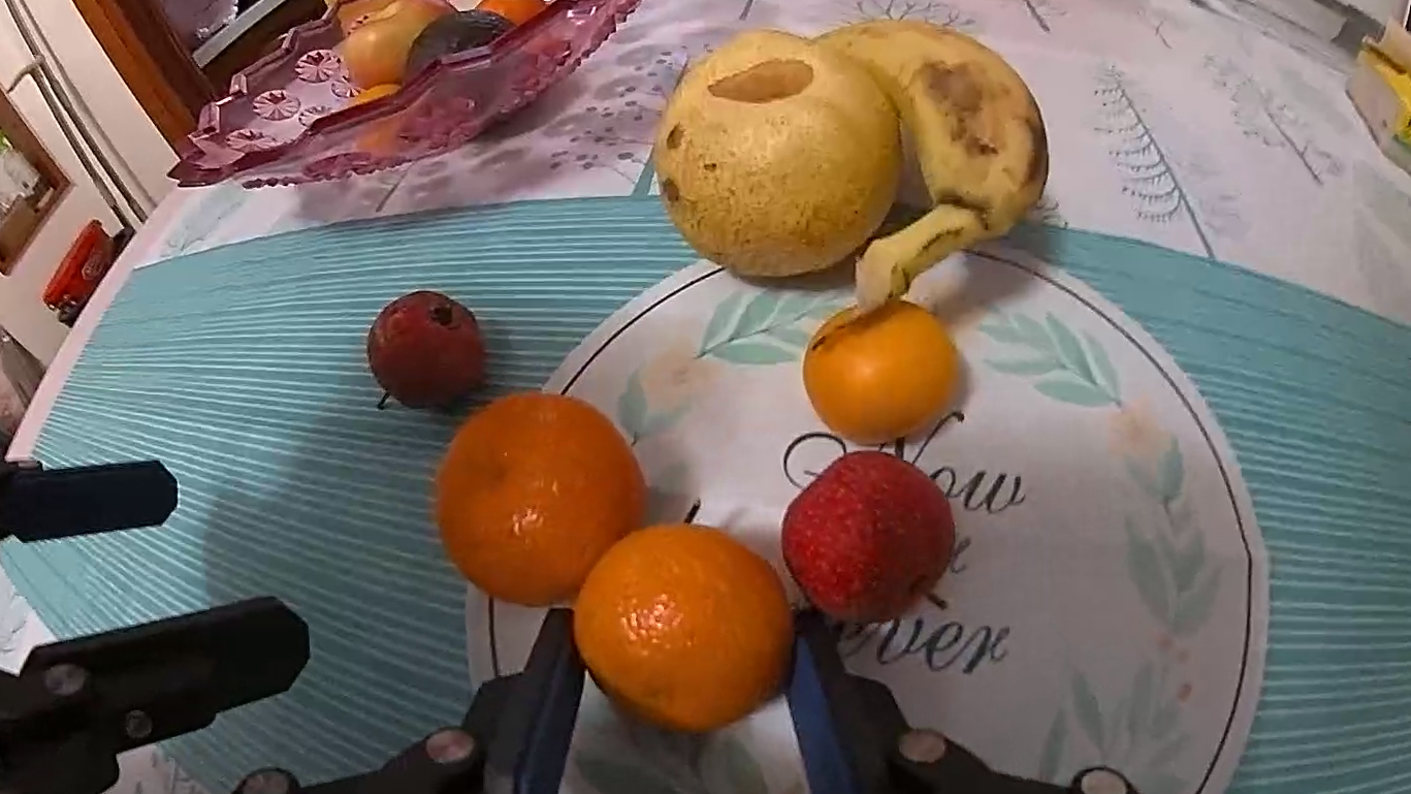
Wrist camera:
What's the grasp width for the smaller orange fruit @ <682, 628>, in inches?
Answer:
Probably around 1.5 inches.
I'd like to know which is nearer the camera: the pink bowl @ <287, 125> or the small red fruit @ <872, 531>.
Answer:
The small red fruit is nearer.
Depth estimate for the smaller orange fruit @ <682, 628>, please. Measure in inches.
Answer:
I'd say 3.9 inches.
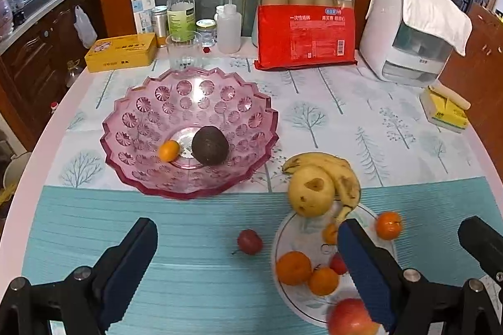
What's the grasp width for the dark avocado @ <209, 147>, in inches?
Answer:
Probably around 2.2 inches.
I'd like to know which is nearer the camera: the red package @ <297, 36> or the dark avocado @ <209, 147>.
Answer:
The dark avocado is nearer.
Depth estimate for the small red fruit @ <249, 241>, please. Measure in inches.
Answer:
I'd say 12.1 inches.
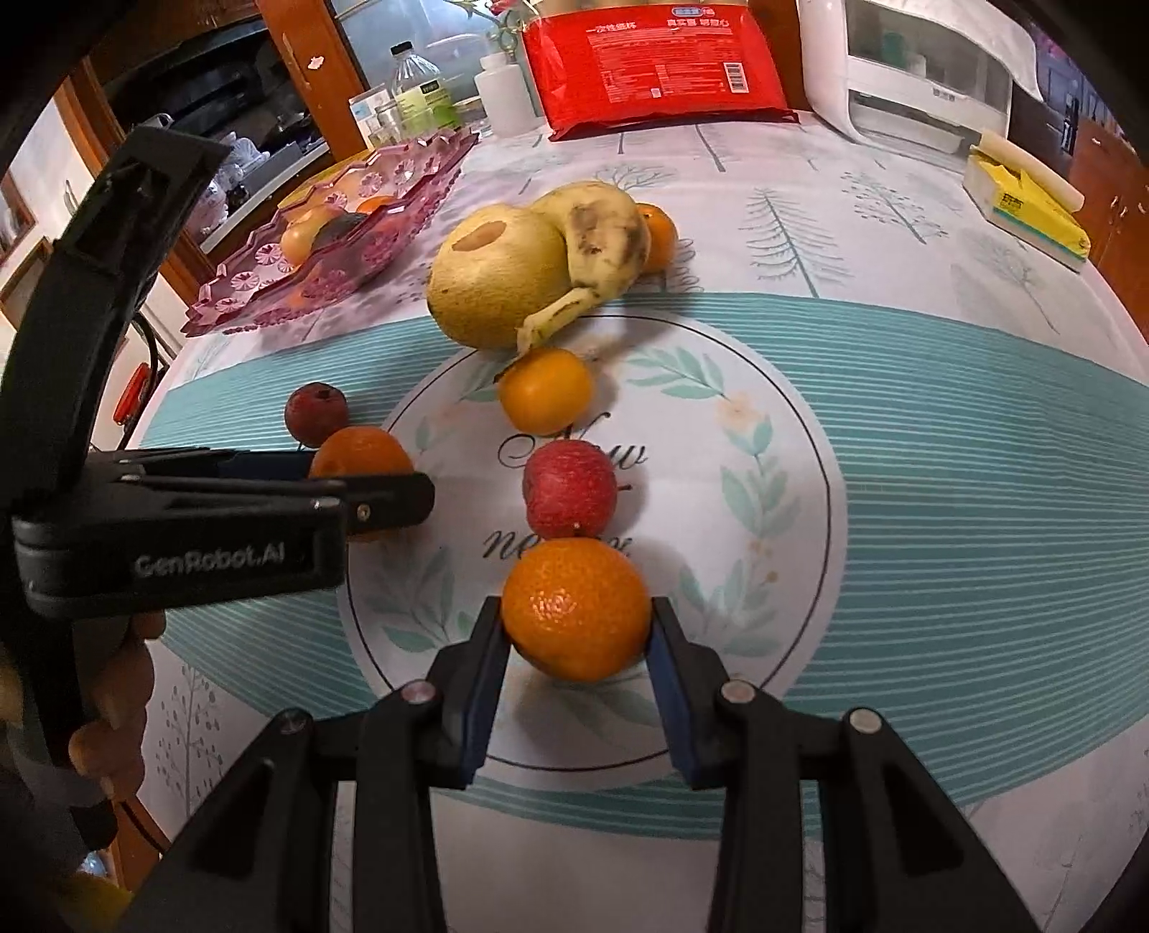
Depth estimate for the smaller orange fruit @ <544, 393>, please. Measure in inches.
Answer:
I'd say 6.0 inches.
